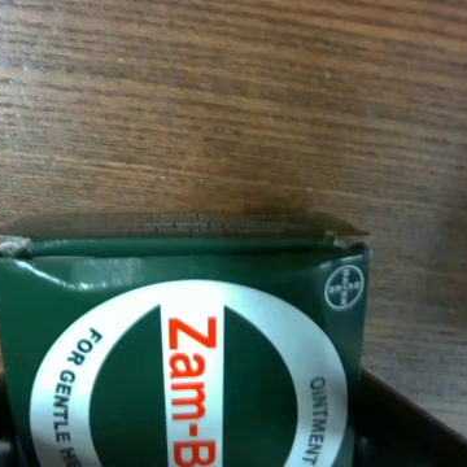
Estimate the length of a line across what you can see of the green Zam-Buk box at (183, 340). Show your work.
Real span ≈ 6.2 cm
Endpoints: (0, 340), (361, 340)
Apparent span = 361 − 0 = 361 px
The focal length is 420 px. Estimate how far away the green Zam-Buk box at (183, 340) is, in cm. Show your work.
Depth = focal length × real span ÷ apparent span = 420 × 6.2 ÷ 361 = 7.2 cm
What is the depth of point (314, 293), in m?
0.069
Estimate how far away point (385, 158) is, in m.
0.093
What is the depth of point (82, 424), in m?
0.072
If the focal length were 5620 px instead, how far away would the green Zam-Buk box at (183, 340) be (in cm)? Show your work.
Depth = focal length × real span ÷ apparent span = 5620 × 6.2 ÷ 361 = 96.5 cm
